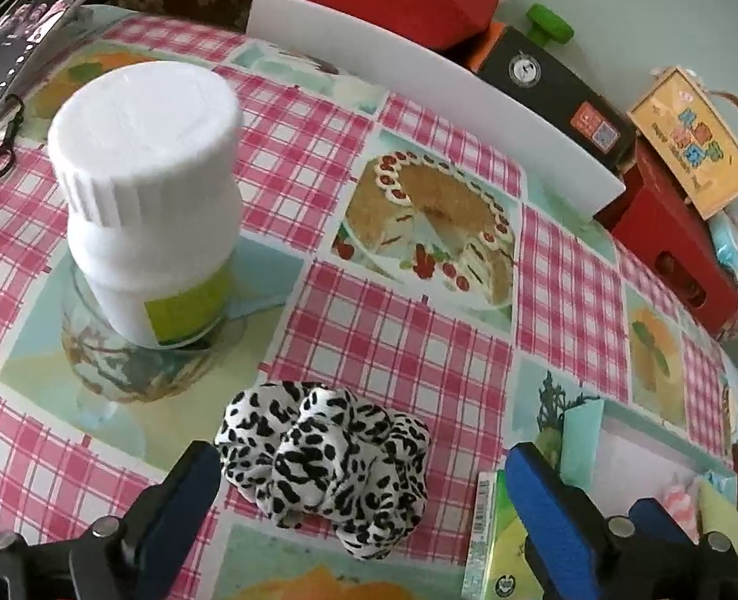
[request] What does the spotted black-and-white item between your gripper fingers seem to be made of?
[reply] It seems to be made of soft, gathered fabric.
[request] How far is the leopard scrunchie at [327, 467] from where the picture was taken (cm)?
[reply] 11.5 cm
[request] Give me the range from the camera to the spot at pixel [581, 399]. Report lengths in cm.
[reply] 22.1 cm
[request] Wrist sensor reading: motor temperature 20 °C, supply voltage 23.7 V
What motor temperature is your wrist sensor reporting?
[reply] 20 °C
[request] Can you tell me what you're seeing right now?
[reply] I see a table with a pink-and-white checked covering printed with food pictures, holding a white bottle with a lid, a black-and-white spotted scrunchie near my gripper, and several boxes around the edges.
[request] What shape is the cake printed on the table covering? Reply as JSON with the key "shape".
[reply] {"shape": "ring"}
